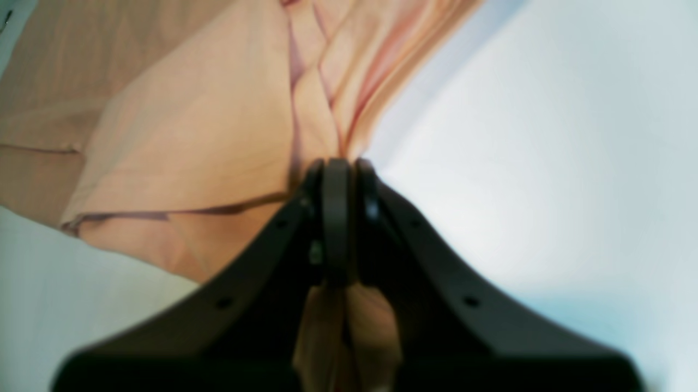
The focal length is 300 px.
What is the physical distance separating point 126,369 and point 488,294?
0.058 metres

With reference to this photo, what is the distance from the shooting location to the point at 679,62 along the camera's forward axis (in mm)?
110

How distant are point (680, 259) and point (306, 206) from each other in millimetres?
129

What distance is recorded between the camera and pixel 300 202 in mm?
91

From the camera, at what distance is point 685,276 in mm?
100

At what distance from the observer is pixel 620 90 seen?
11.4 cm

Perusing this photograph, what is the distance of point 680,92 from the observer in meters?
0.108

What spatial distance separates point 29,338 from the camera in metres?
0.193

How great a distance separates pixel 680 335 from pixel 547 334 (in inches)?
3.83

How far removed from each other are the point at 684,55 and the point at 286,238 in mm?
159

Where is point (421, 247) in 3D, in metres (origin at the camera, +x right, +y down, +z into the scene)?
(0.017, 0.012, 0.072)

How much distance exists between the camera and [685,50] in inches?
4.32

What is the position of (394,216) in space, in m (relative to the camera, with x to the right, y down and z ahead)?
(0.013, 0.006, 0.084)

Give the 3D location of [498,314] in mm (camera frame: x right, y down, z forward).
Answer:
(26, 21, 52)

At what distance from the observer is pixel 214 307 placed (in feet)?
0.178

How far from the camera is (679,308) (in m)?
0.099

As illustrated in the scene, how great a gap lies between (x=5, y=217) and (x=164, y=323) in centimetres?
28.0
